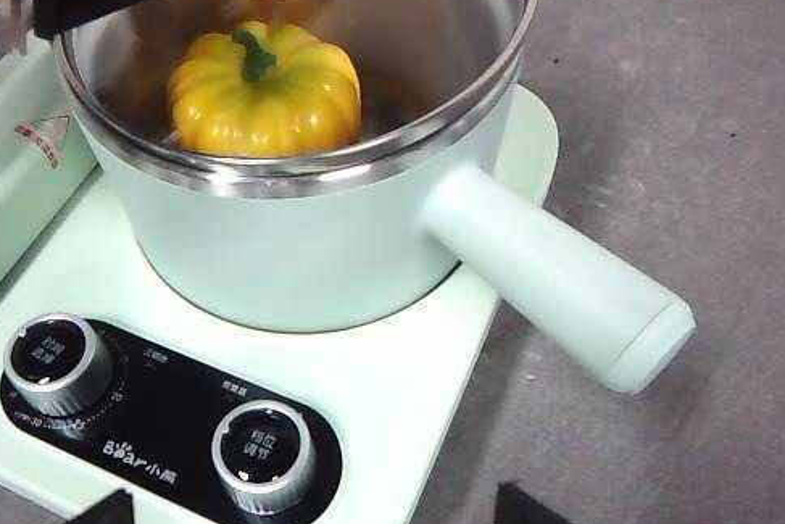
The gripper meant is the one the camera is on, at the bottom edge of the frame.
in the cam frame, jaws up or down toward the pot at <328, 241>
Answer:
up
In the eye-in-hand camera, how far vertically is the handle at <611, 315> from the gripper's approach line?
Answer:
0.005 m up
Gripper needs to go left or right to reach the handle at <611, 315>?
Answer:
right
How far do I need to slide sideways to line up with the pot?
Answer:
0.005 m right
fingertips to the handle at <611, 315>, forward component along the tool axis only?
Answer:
0.084 m
